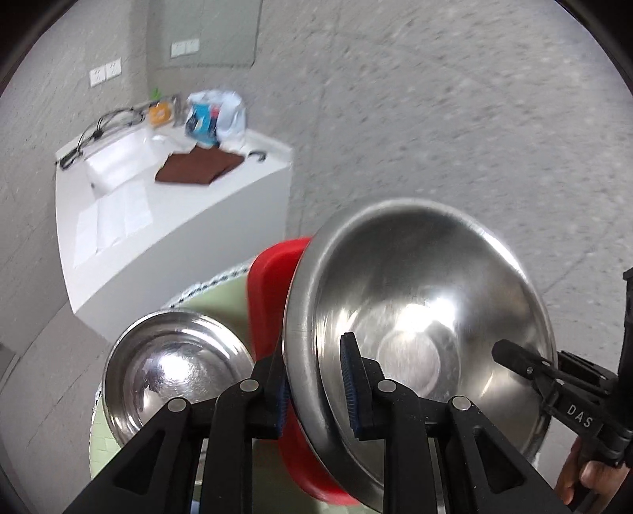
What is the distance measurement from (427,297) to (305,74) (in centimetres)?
52.9

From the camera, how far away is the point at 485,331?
0.609 feet

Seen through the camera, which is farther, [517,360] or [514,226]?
[514,226]

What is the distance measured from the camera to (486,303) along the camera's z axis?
7.41 inches

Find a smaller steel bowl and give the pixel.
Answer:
[174,368]

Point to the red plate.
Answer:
[269,285]

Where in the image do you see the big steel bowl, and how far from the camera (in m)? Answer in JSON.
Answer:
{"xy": [423, 316], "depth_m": 0.194}

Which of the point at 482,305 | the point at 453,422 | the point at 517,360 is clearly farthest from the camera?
the point at 482,305

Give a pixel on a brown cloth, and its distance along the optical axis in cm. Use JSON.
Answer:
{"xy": [198, 168], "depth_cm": 54.3}

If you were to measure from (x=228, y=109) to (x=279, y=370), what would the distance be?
68.5 cm

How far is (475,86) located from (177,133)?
2.935ft

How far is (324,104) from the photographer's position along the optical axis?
0.459m

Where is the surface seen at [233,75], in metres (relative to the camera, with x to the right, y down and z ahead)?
(-0.251, -0.573, 0.515)

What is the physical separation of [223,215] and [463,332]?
533 millimetres

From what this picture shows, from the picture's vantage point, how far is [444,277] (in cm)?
19.4

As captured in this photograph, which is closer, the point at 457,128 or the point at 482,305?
the point at 482,305

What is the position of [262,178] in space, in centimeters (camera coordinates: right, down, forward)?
(-14.6, -24.4, 57.5)

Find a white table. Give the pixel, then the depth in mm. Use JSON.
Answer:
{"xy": [166, 206], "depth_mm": 484}

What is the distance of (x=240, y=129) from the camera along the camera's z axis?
590 millimetres

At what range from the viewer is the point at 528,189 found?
1.037 ft

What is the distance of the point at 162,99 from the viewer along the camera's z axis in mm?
704

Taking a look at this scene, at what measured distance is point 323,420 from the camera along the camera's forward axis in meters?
0.082
